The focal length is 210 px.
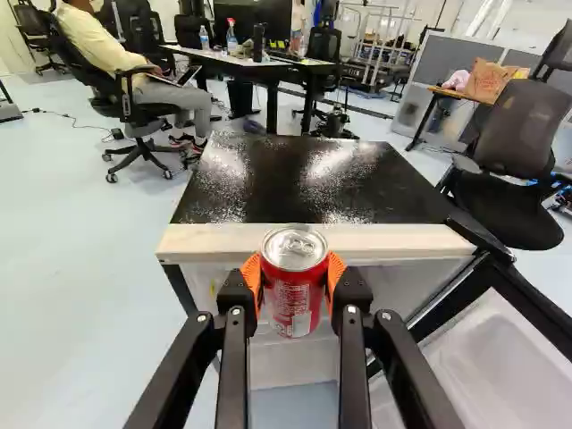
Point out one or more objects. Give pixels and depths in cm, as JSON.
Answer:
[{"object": "upright red can", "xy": [291, 300], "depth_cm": 17.0}, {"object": "small fridge", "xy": [308, 184], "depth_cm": 38.4}]

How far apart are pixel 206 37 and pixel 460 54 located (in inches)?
104.71

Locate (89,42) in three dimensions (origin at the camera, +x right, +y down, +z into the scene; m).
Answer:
(-1.094, -0.971, 1.077)

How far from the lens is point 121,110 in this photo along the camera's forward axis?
1.38 meters

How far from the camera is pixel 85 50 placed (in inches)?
43.05

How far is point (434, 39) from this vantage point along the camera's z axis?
231.6 cm

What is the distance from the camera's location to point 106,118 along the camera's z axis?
259.0cm

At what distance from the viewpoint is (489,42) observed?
214.9 centimetres

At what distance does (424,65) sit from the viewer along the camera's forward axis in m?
2.53

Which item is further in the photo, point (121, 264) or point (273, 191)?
point (121, 264)

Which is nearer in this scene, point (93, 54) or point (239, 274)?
point (239, 274)

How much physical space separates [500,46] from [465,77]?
0.43 m

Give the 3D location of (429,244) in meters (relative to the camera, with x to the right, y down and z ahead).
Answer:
(0.190, 0.029, 0.297)

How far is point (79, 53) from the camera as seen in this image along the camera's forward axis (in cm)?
112.1

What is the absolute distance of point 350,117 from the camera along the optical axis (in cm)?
359.1

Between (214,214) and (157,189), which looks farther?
(157,189)

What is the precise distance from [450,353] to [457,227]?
0.20 meters

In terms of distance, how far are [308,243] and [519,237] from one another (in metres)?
1.28
